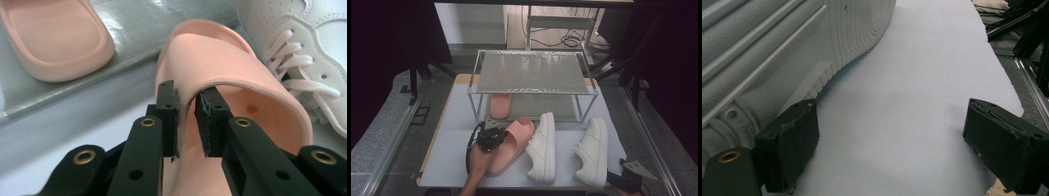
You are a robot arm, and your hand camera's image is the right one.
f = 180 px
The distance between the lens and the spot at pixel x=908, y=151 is 0.096 meters.
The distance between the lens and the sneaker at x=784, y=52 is 0.073 meters.
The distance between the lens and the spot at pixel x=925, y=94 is 0.122 meters.
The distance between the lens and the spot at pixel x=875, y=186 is 0.085 meters.
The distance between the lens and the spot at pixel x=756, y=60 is 0.063 meters.
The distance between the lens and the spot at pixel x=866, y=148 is 0.097 meters.
